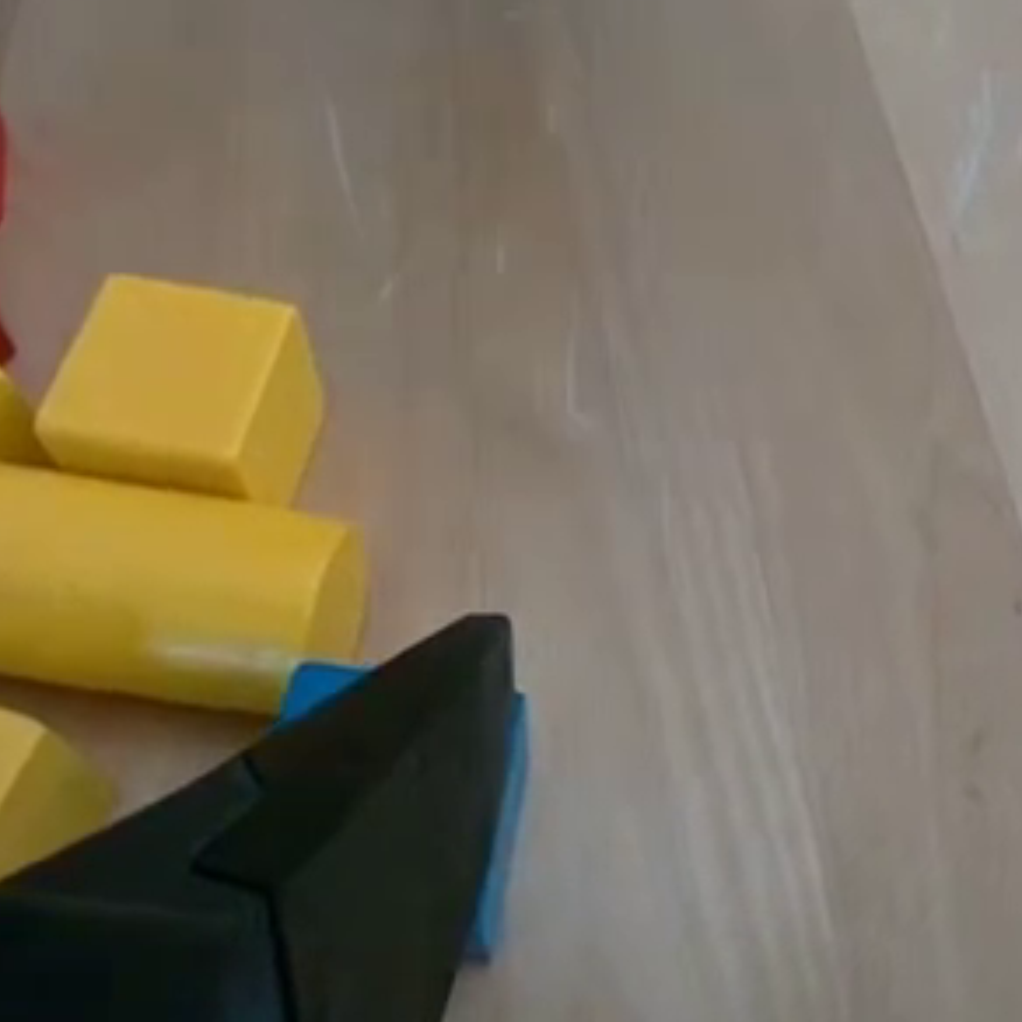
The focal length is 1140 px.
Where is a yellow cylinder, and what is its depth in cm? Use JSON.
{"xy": [92, 582], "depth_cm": 15.4}
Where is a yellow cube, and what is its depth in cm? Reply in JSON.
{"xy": [187, 390], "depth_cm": 16.6}
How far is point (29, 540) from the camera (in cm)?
15.4
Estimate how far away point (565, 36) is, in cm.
25.7
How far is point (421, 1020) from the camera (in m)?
0.08
